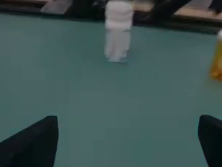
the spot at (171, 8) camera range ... 0.45 metres
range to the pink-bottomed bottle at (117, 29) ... 0.34 metres
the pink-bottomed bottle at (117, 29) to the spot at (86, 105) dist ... 0.12 metres
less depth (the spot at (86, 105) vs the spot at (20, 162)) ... the spot at (20, 162)
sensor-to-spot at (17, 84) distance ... 0.32 metres
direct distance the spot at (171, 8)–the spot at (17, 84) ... 0.30 metres
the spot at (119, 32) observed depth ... 0.35 metres
